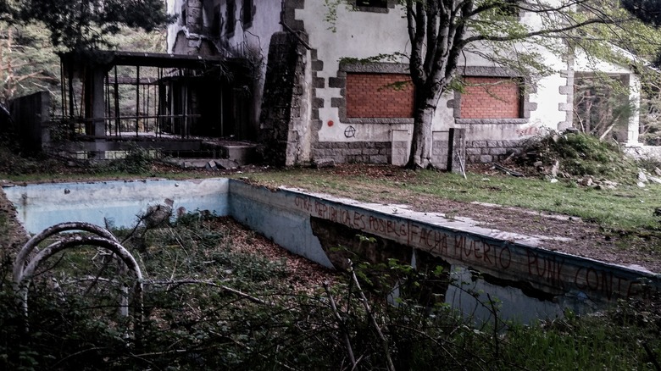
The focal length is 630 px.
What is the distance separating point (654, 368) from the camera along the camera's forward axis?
3.64m

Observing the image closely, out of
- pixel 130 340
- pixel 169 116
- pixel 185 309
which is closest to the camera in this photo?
pixel 130 340

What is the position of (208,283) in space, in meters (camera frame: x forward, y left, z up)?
(4.81, 0.92, -0.74)

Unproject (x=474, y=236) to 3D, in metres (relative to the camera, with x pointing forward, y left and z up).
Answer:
(7.09, -1.61, -0.57)

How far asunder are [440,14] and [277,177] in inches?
225

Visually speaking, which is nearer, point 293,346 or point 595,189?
point 293,346

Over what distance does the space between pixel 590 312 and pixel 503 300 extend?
1.32m

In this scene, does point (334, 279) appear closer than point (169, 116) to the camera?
Yes

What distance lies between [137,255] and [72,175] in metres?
5.55

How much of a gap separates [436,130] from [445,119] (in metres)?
0.45

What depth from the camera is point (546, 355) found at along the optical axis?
399 centimetres

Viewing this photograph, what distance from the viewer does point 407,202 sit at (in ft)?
34.4

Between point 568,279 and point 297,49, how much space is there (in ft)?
40.3

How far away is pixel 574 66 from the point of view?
20438 mm

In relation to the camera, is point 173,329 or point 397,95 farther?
point 397,95

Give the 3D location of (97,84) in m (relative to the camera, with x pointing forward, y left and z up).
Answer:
(18.20, 6.71, 2.91)

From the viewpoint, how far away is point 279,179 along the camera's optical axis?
45.5 feet

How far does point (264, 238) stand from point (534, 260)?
279 inches

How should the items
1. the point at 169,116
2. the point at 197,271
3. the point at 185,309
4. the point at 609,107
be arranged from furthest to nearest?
the point at 609,107, the point at 169,116, the point at 197,271, the point at 185,309

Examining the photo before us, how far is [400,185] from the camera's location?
527 inches

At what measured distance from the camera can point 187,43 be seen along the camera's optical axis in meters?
23.6

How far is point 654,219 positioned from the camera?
29.8ft

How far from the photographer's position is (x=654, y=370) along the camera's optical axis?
11.8ft
